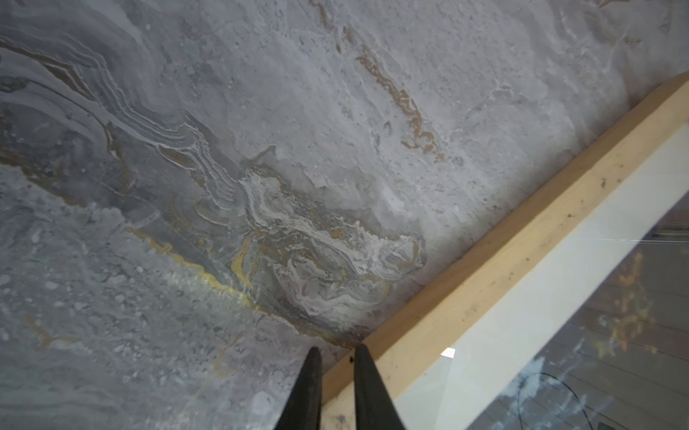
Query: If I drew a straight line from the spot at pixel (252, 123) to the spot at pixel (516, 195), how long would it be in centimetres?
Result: 16
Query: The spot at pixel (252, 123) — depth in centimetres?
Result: 12
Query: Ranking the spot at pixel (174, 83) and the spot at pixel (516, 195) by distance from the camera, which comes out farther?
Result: spot at pixel (516, 195)
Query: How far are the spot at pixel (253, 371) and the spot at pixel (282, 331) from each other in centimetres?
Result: 2
